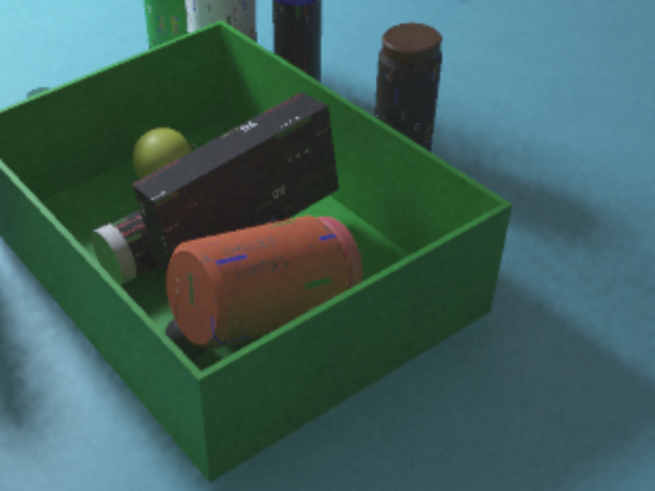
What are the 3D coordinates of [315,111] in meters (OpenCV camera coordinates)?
(-0.011, -0.118, 0.854)

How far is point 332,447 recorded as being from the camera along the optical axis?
0.744m

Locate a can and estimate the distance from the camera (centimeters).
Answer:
[298,24], 102.8 centimeters

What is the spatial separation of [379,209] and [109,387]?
12.19 inches

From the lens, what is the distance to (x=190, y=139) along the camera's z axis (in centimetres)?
105.2

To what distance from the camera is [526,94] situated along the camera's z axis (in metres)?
1.126

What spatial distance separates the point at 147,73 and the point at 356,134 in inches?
9.27

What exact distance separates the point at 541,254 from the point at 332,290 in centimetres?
24.0

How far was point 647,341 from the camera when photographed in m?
0.840

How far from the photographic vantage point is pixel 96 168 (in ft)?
3.262

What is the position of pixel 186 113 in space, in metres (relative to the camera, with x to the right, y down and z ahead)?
(-0.154, -0.145, 1.039)

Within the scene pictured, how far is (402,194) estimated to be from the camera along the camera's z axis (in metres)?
0.882

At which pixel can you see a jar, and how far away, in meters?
[409,81], 0.928 meters

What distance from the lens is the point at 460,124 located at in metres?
1.081

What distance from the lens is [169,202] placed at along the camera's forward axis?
789mm
